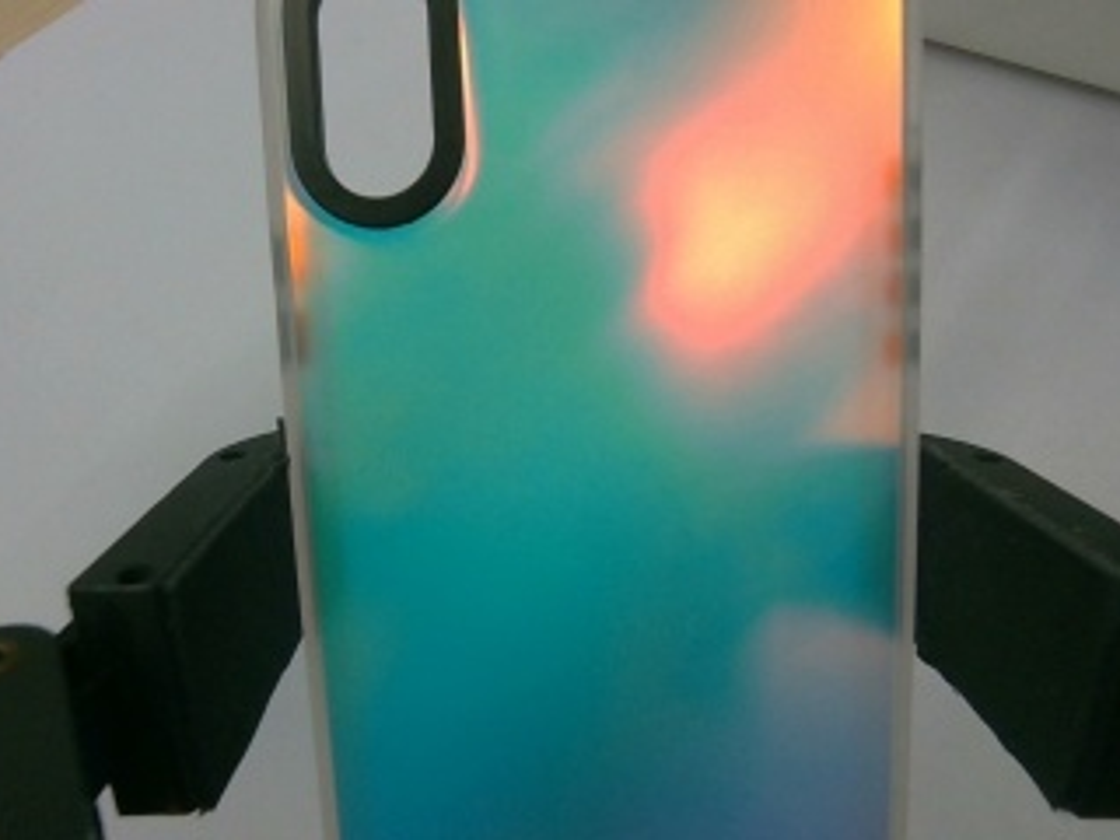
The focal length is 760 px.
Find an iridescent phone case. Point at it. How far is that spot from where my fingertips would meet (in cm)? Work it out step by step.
Where the fingertips would meet: at (600, 471), depth ≈ 11.4 cm
Iridescent phone case: at (593, 323), depth ≈ 7.4 cm
Forward = object depth - fingertip depth = 7.4 - 11.4 = -4.0 cm
Right of the fingertips ≈ -0.4 cm
Down from the fingertips ≈ -1.7 cm
Straight-line distance = √(forward² + right² + down²) = √((-4.0)² + (-0.4)² + (-1.7)²) = 4.4 cm
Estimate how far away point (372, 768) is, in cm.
8.1
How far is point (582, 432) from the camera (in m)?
0.08
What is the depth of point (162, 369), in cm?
22.1
